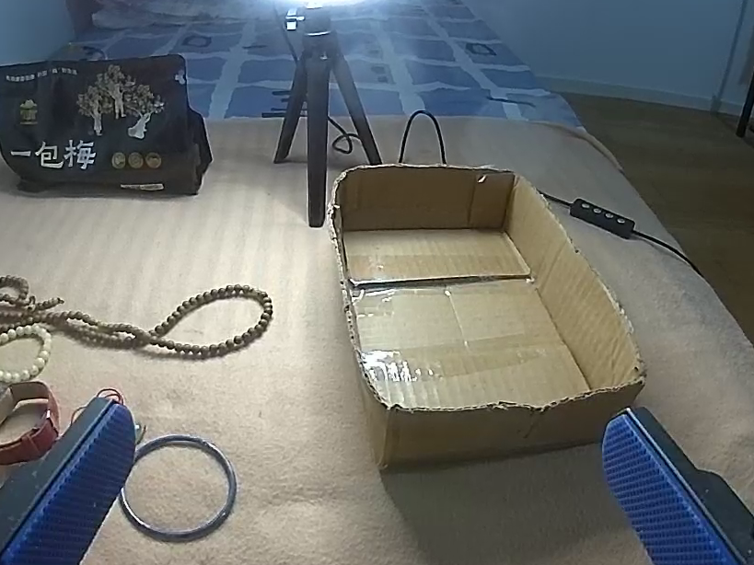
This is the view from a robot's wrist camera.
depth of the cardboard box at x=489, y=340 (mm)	404
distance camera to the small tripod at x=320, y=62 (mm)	509
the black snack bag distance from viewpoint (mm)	526
